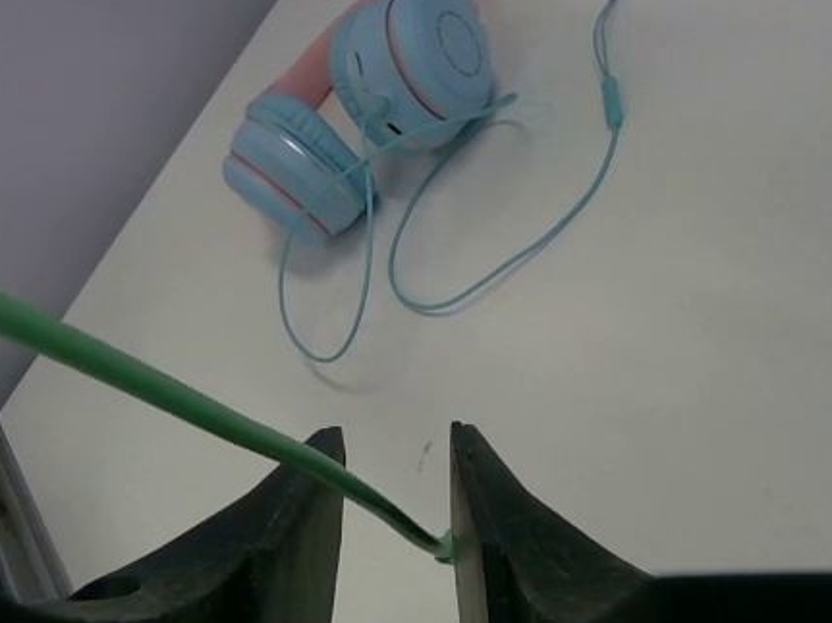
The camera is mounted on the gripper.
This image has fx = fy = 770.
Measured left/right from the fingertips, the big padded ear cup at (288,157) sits 5.9 centimeters to the left.
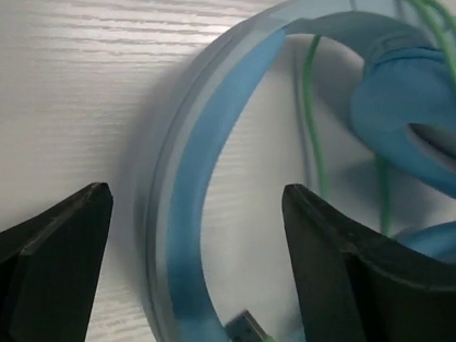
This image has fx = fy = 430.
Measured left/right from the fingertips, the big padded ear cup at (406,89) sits 8.0 centimeters to the right.
